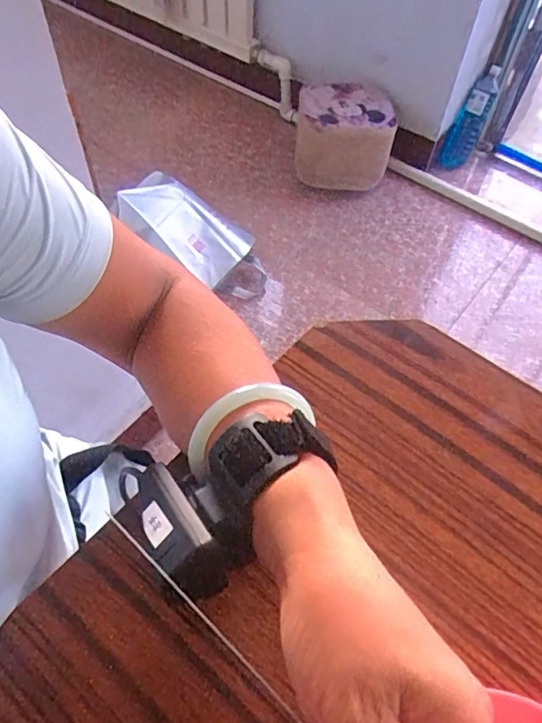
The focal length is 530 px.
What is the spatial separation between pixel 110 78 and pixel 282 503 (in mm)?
2196

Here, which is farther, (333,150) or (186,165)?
(186,165)

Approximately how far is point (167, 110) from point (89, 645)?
6.386 feet

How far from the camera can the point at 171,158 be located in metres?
1.79

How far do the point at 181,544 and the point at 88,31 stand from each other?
2361 millimetres

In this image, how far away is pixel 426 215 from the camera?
5.224ft

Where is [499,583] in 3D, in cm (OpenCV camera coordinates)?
(12.2, 11.8, 28.0)

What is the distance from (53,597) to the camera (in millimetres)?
271

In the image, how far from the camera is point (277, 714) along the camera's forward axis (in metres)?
0.25

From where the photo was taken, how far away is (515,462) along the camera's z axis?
1.053 ft

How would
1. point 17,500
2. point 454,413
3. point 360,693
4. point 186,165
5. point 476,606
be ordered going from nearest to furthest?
point 360,693 → point 17,500 → point 476,606 → point 454,413 → point 186,165

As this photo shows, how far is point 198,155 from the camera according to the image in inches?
70.06

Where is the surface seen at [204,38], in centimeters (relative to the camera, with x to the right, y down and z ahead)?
(-23.4, -113.8, 185.2)

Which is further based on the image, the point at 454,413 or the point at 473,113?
the point at 473,113

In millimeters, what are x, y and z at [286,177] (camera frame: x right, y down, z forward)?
(50, -575, 1646)

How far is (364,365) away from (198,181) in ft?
4.99

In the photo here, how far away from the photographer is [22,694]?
24.6 centimetres

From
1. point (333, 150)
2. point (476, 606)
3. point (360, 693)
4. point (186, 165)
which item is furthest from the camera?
point (186, 165)

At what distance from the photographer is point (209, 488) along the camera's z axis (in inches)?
10.05

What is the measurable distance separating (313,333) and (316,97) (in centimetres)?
140.1

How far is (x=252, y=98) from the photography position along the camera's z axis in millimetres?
1869

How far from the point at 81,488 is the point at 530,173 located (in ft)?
5.79
